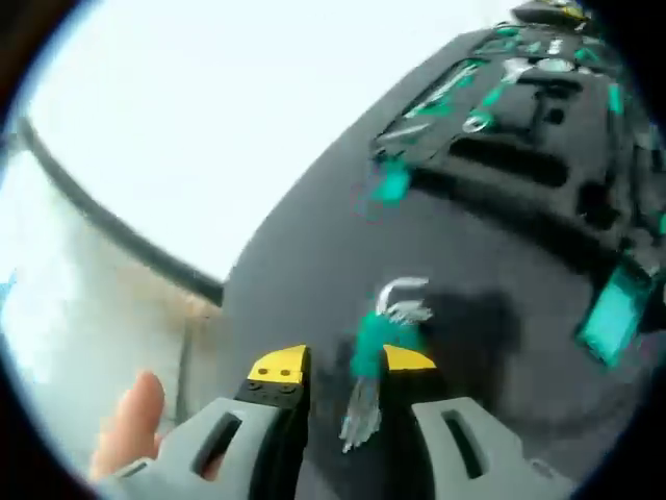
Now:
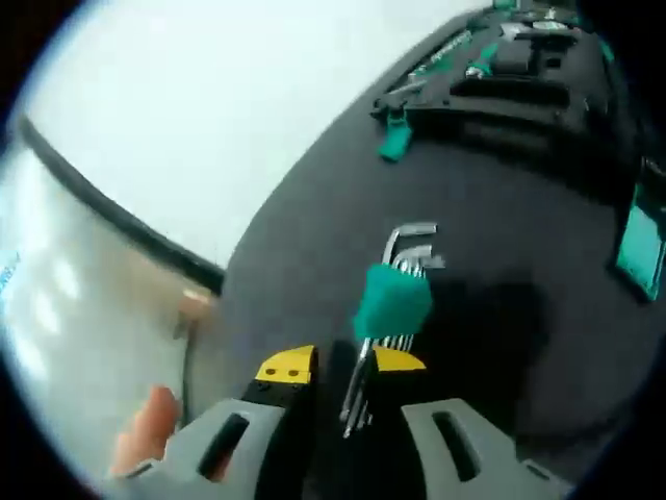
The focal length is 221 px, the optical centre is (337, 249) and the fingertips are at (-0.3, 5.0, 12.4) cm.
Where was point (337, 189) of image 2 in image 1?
[335, 225]
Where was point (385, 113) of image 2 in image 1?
[382, 157]
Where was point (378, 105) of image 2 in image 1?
[375, 147]
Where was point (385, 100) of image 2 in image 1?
[382, 143]
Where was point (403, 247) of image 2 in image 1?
[397, 299]
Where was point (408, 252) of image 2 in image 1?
[402, 304]
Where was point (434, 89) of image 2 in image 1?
[430, 141]
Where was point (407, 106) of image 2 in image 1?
[403, 158]
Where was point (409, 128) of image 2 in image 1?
[406, 176]
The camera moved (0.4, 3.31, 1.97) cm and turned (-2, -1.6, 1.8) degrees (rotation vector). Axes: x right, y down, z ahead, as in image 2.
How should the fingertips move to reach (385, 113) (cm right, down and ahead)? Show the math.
Match in image 1: (382, 157)
Lens distortion: too large to triangulate
Depth ~ 21.2 cm
Right of the camera ~ 5.5 cm
Down from the camera ~ -15.6 cm
From the fingertips = (right, down, depth) - fingertips = (5.5, -15.6, 21.2) - (-0.3, 5.0, 12.4) = (5.8, -20.6, 8.8) cm
If I closed now, would that point be between the fingertips? no
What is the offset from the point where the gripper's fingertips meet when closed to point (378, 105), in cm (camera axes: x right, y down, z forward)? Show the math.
Match in image 1: (375, 147)
Lens distortion: too large to triangulate
Depth ~ 22.2 cm
Right of the camera ~ 4.9 cm
Down from the camera ~ -17.4 cm
From the fingertips = (right, down, depth) - fingertips = (4.9, -17.4, 22.2) - (-0.3, 5.0, 12.4) = (5.2, -22.4, 9.8) cm
If I closed now, would that point be between the fingertips? no
